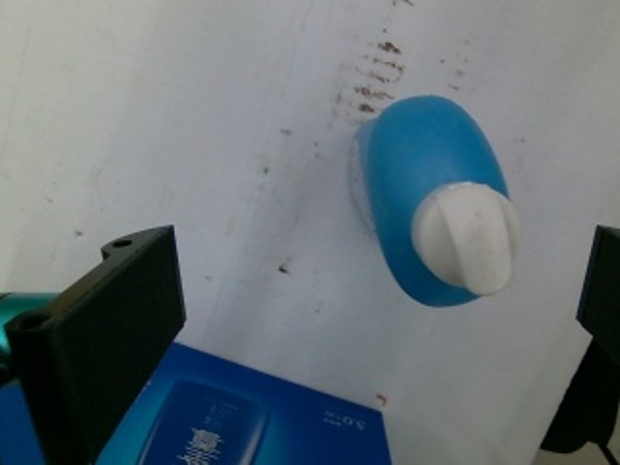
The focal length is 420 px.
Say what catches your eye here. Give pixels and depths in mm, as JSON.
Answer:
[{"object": "blue bottle", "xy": [431, 198], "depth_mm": 131}]

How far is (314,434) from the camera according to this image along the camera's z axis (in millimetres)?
287

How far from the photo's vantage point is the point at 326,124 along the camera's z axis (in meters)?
0.308

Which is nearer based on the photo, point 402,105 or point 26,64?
point 402,105

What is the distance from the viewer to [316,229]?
0.322 metres

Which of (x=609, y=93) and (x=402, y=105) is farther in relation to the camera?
(x=609, y=93)

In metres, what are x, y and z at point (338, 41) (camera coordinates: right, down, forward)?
(0.020, -0.135, 0.297)

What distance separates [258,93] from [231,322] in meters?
0.175

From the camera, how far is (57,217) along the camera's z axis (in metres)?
0.329

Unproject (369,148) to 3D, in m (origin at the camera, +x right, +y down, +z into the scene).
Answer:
(0.024, -0.034, 0.169)

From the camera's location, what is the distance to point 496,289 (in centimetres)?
12.1

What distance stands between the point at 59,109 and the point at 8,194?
0.245ft

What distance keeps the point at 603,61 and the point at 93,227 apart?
397mm

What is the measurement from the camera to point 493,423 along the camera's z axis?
1.126ft

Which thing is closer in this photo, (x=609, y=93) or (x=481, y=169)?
(x=481, y=169)

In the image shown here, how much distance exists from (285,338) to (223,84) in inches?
7.77

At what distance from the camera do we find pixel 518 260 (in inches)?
12.59

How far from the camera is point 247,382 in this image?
322mm
